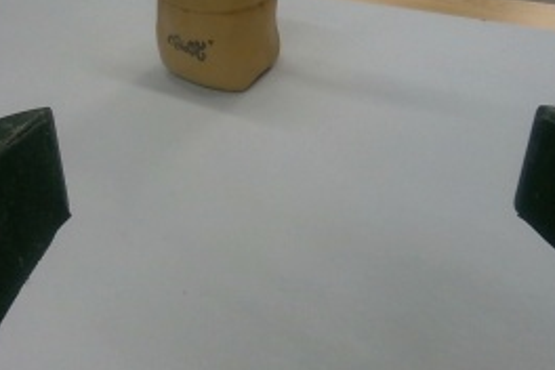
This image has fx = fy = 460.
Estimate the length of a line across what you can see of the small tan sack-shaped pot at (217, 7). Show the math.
True size ≈ 7.5 cm
Edges: (158, 16), (274, 16)
Size in the image = 274 - 158 = 116 px
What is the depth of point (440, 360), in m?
0.163
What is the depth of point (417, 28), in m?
0.363
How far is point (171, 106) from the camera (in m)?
0.302
